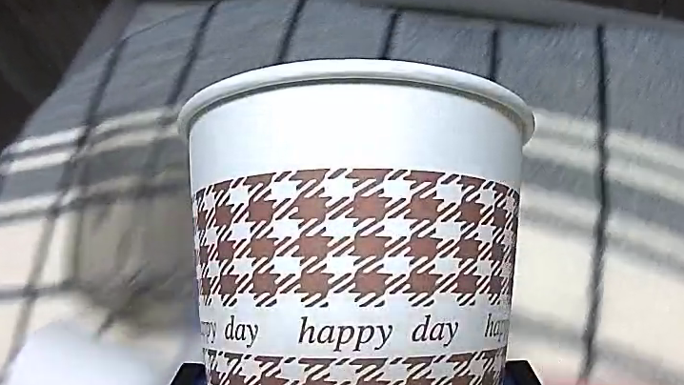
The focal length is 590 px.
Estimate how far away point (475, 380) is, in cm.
9.5
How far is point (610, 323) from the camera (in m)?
0.24
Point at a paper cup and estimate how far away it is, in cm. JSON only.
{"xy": [352, 192], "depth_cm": 8.7}
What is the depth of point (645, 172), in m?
0.27
